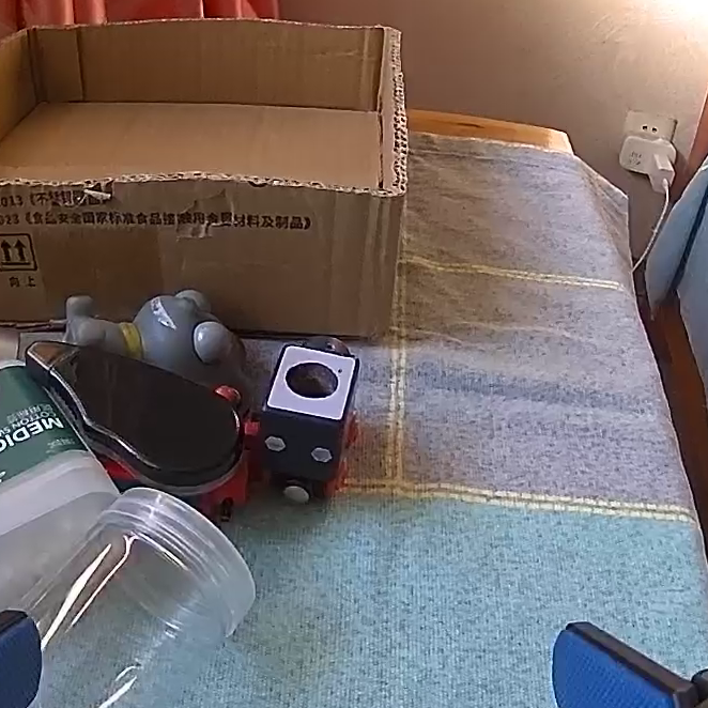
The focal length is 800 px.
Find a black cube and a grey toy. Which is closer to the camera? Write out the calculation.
Black cube: at (311, 418), depth ≈ 25.4 cm
Grey toy: at (178, 333), depth ≈ 29.4 cm
Depths: 25.4 < 29.4
Closer to the camera: black cube
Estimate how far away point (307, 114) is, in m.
0.50
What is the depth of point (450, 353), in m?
0.35
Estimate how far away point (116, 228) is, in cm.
31.1
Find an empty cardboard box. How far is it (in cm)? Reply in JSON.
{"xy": [135, 242], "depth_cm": 31.5}
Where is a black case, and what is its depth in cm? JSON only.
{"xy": [156, 402], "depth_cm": 26.3}
